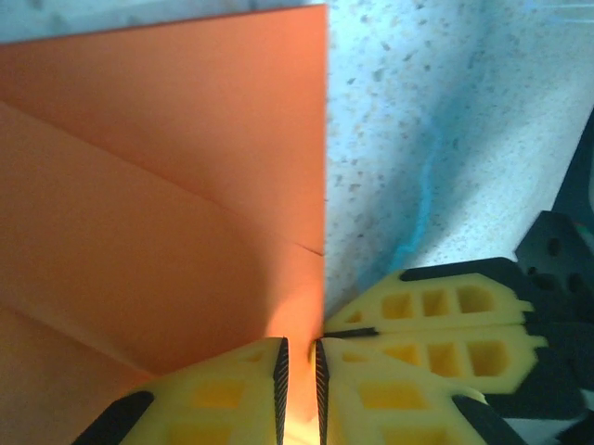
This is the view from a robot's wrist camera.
farther from viewpoint pixel column 495, row 41 vs pixel column 376, row 16:
pixel column 495, row 41
pixel column 275, row 199 distance from viewpoint (cm):
8.4
pixel column 212, row 231 depth (cm):
7.4
